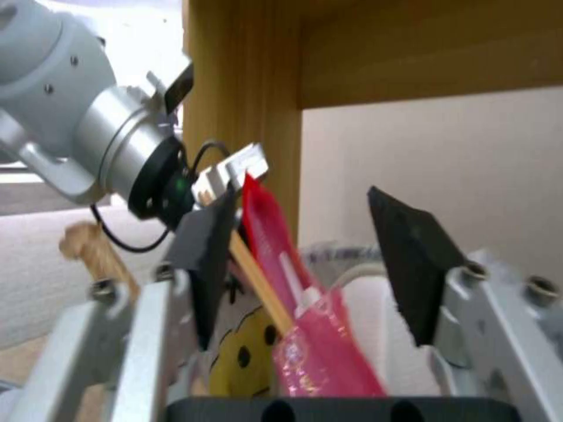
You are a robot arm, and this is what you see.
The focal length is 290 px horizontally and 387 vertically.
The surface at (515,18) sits 52 cm from the camera.
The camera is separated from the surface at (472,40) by 56 cm.
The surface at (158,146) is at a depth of 25 cm.
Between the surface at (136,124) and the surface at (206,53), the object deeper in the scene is the surface at (206,53).
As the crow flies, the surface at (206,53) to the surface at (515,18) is 60 cm.
